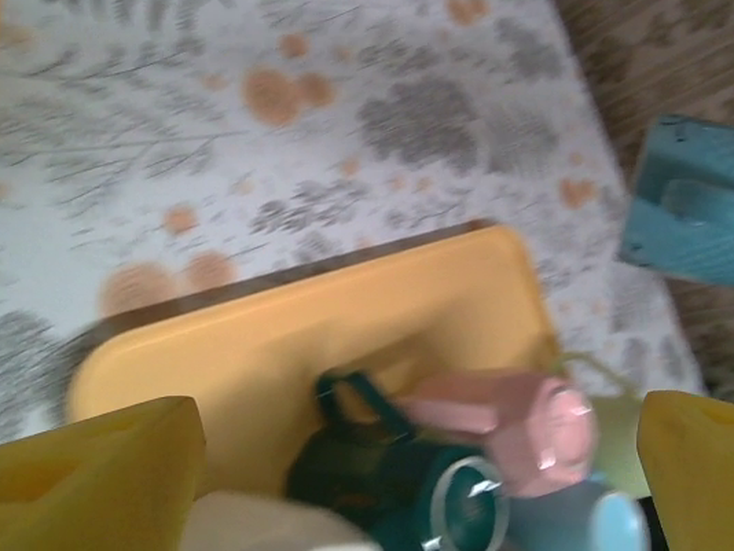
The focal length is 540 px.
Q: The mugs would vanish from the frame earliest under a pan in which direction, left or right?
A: left
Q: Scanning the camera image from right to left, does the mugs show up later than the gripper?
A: no
